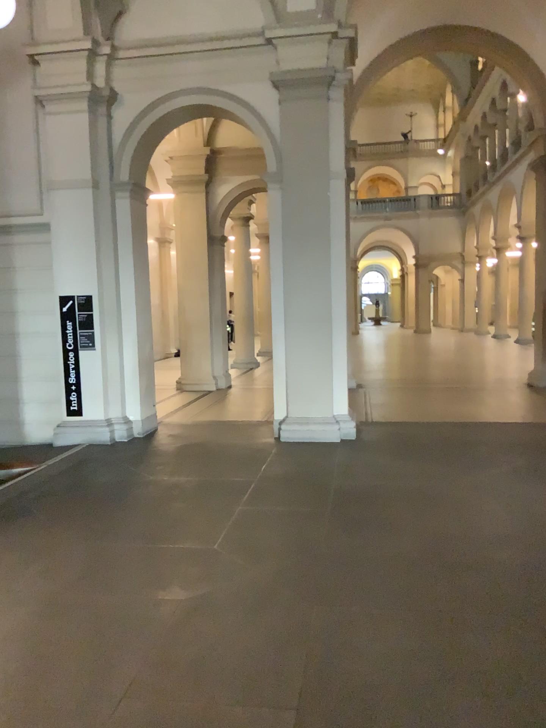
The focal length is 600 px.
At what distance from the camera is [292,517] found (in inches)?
176

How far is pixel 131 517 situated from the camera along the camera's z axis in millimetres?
4566

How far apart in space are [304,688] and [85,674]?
951 millimetres

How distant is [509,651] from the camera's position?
2.71 meters

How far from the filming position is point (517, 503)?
4613 millimetres

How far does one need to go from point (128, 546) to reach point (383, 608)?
1795 mm

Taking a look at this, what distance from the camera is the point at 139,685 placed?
2533mm

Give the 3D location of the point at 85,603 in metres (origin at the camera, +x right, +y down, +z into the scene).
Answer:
(-1.01, 1.33, 3.24)

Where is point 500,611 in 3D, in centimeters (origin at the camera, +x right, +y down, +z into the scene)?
(116, 130, 305)

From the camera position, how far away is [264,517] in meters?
4.50

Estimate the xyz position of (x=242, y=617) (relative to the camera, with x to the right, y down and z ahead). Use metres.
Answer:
(-0.15, 1.33, 3.05)

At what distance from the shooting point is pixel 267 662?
266 cm

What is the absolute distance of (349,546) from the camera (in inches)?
154

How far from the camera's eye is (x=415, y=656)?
269 centimetres
